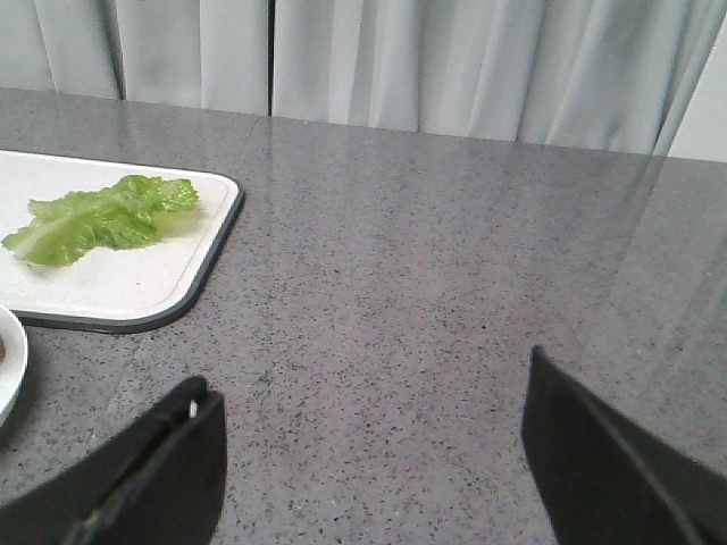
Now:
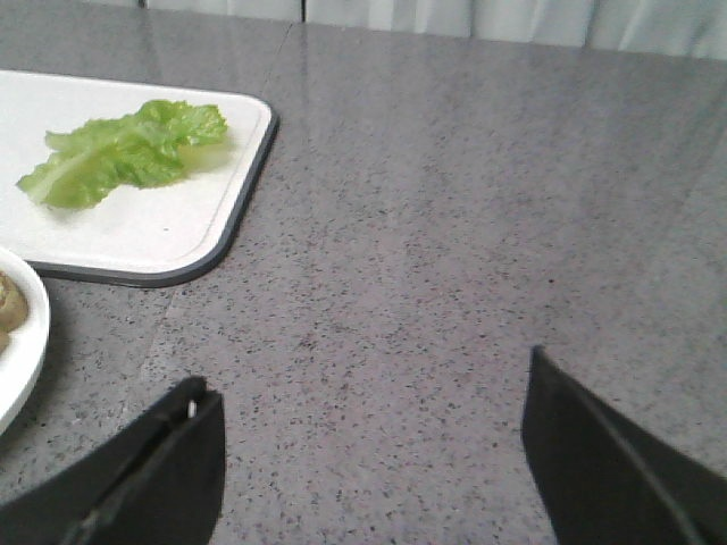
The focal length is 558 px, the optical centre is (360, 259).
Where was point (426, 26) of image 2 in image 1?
[378, 122]
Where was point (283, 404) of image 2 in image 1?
[241, 430]
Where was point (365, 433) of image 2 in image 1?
[316, 452]
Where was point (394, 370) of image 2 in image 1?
[344, 401]
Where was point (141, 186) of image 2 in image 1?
[116, 248]
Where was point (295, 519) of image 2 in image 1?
[250, 525]
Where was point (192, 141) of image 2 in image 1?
[167, 207]
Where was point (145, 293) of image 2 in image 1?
[116, 338]
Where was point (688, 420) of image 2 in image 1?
hidden
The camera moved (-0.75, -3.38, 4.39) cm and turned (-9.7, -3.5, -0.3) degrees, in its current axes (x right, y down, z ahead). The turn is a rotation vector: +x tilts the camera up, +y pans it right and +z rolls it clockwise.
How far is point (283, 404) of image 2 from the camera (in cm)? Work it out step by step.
Same point in image 1: (241, 430)
Lens distortion: small
With the camera's turn undone = (241, 430) rotated by (9.7, 3.5, 0.3) degrees = (279, 329)
Disparity in y = 329 - 404 = -75 px
Pixels from centre = 329 - 259 = 70 px
Depth = (focal length · move down - pixels from centre · move ahead) / disparity = (558 · (-3.38) - 70 · 4.39) / (-75) = (-1886.04 - 307.3) / (-75) = -2193.34 / (-75) = 29.2 cm
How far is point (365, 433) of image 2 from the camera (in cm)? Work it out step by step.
Same point in image 1: (316, 452)
Lens distortion: small
With the camera's turn undone = (316, 452) rotated by (9.7, 3.5, 0.3) degrees = (351, 351)
Disparity in y = 351 - 433 = -82 px
Pixels from centre = 351 - 259 = 92 px
Depth = (focal length · move down - pixels from centre · move ahead) / disparity = (558 · (-3.38) - 92 · 4.39) / (-82) = (-1886.04 - 403.88) / (-82) = -2289.92 / (-82) = 27.9 cm
